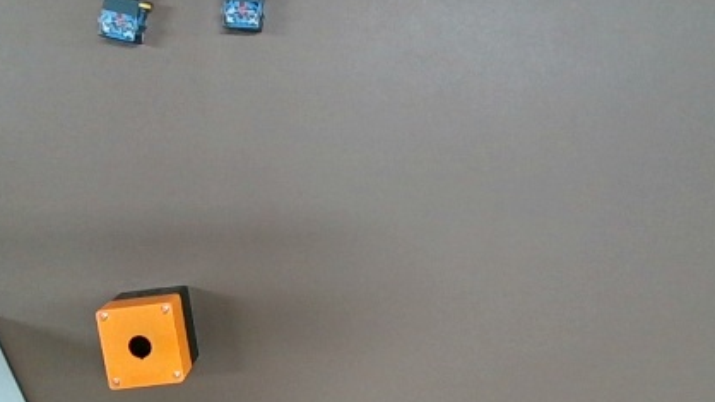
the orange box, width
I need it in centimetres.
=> 8.4 cm.
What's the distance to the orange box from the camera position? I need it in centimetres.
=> 61.2 cm.
